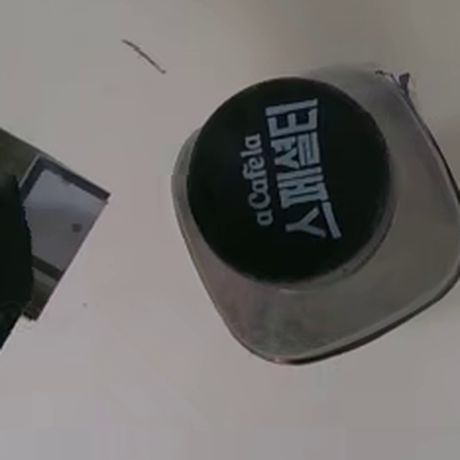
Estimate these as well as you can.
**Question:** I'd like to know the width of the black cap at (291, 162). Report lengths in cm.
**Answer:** 3.7 centimeters

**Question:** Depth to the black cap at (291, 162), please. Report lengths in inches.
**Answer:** 5.6 inches

